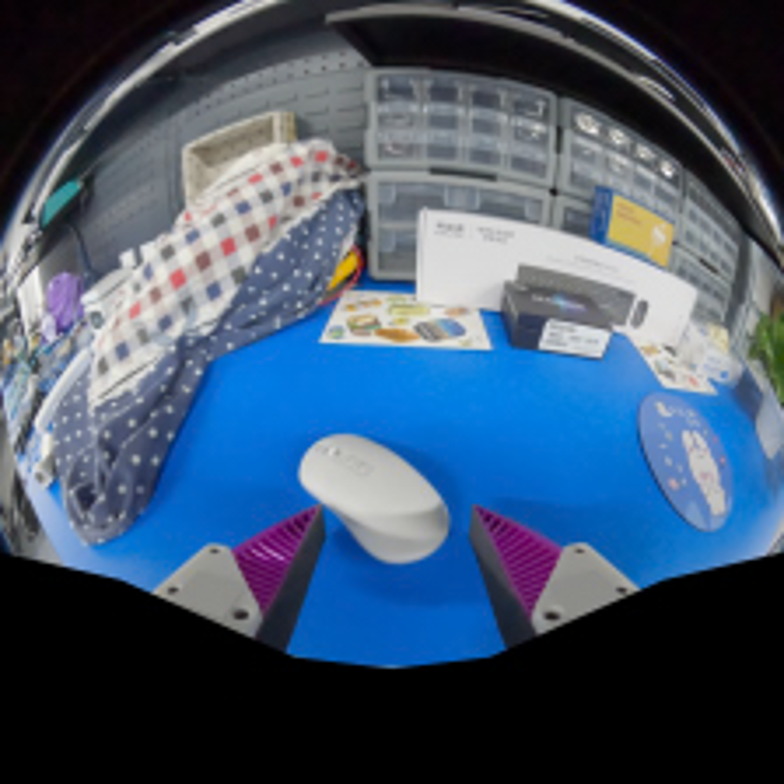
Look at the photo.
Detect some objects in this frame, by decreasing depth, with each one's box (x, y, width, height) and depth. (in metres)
1. sticker sheet: [322, 290, 168, 60], 0.411 m
2. clear plastic drawer cabinet: [368, 172, 185, 108], 0.393 m
3. white cardboard box: [416, 210, 280, 136], 0.383 m
4. small black box: [500, 284, 112, 73], 0.328 m
5. checkered cloth: [91, 140, 269, 266], 0.275 m
6. white handheld device: [298, 434, 150, 130], 0.185 m

